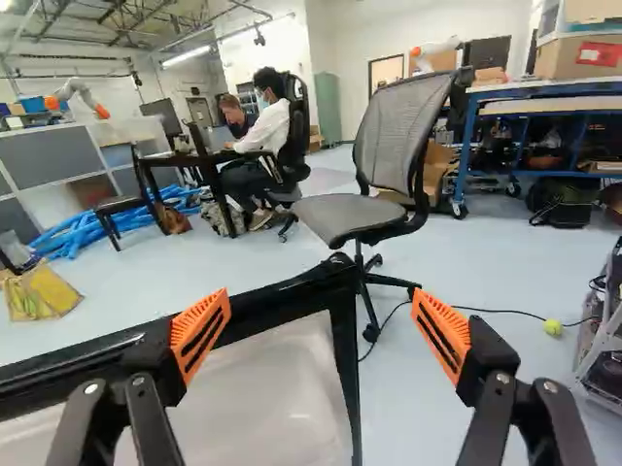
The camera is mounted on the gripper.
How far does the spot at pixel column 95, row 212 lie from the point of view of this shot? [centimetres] Approximately 215.8 centimetres
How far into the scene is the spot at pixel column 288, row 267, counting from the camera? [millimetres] Approximately 1699 millimetres
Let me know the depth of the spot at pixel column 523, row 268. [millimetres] Approximately 1384 millimetres
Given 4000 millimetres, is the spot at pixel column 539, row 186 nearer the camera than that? Yes
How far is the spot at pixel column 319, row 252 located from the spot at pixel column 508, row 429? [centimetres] Approximately 174.7 centimetres
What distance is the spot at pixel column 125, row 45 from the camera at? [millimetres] Approximately 6170 millimetres
